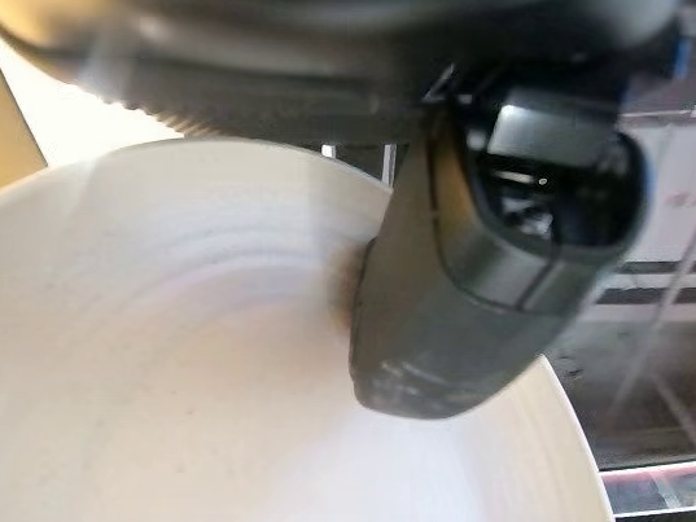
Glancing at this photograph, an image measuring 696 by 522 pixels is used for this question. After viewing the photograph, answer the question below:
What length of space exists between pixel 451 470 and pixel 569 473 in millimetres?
35

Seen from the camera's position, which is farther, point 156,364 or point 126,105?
point 156,364

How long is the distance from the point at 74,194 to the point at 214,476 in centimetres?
6.9

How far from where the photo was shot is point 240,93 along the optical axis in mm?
60

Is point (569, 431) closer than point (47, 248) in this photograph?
No

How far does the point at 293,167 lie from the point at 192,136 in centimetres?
2.2

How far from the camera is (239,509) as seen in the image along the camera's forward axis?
3.59 inches

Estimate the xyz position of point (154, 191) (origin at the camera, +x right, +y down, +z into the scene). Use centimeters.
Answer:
(-4.2, -1.5, 8.7)

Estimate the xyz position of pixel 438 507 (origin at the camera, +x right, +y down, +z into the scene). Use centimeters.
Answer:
(2.5, 6.7, 10.8)

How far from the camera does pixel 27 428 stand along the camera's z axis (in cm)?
8.8

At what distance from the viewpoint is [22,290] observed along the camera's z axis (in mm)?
83

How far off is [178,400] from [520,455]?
0.320 ft

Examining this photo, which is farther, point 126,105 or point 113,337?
point 113,337

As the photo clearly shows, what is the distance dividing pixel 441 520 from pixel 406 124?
0.337 feet

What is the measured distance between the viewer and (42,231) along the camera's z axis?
3.16 inches

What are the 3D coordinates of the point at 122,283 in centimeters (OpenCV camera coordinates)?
(-5.3, 0.5, 9.2)

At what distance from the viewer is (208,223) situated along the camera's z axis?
9.4 cm

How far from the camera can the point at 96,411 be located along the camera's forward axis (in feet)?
0.30

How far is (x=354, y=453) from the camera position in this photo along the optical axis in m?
0.10

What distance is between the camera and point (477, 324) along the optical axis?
0.06 meters
